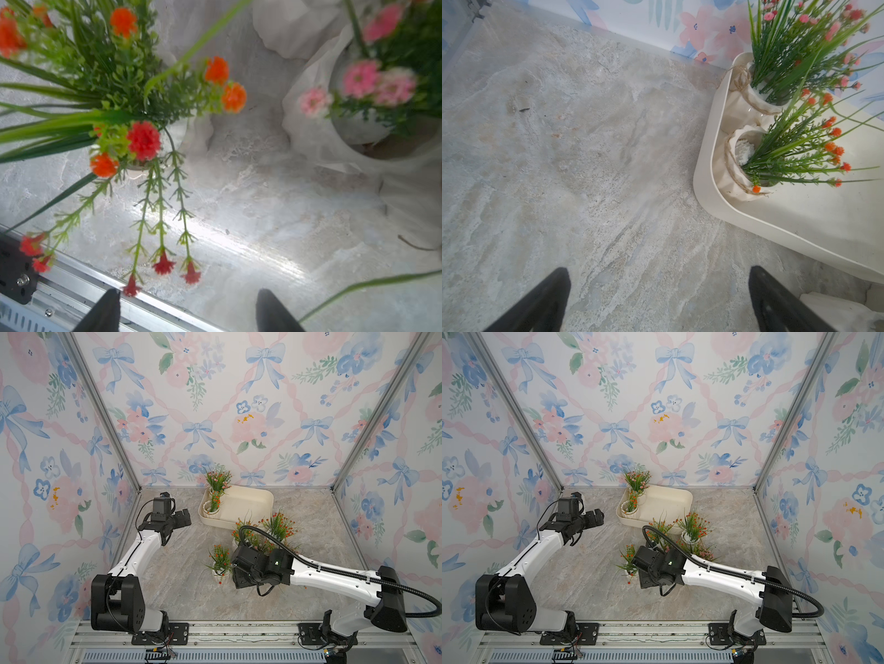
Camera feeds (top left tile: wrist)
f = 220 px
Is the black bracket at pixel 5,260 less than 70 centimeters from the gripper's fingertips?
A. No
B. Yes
B
